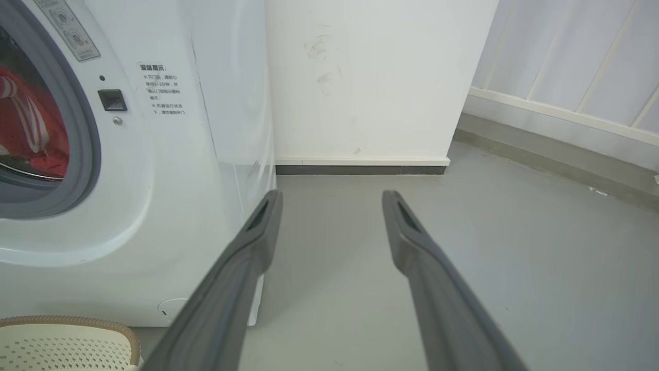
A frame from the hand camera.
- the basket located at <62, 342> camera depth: 15.7 in.
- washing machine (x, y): <180, 181>
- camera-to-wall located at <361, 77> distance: 31.8 in.
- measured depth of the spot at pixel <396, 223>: 3.7 in.
